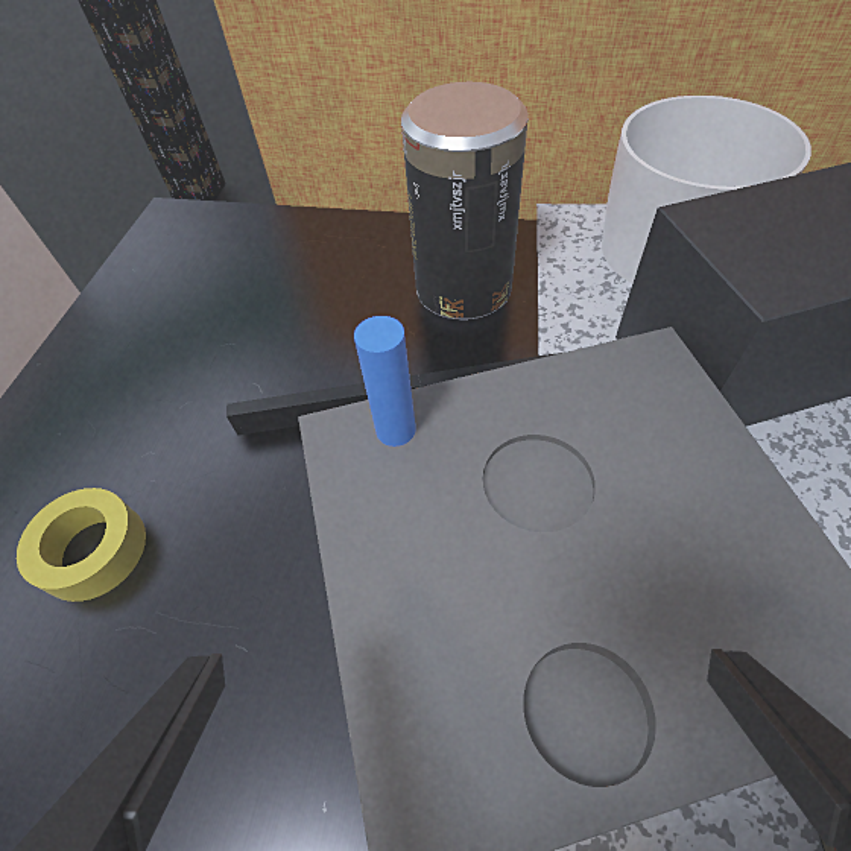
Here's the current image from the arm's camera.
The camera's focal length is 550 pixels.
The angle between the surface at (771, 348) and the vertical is 0°.
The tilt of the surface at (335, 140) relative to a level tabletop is 90°.
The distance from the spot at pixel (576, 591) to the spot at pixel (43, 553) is 25.2 centimetres.
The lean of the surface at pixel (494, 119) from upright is 90°.
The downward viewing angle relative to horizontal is 55°.
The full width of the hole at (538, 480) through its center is 4.7 centimetres.
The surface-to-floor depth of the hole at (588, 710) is 0.9 centimetres.
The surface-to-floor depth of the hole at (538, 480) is 0.4 centimetres.
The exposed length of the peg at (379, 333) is 6.2 centimetres.
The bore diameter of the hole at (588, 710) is 4.3 centimetres.
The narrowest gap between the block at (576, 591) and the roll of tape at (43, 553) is 9.6 centimetres.
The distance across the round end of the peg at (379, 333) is 1.8 centimetres.
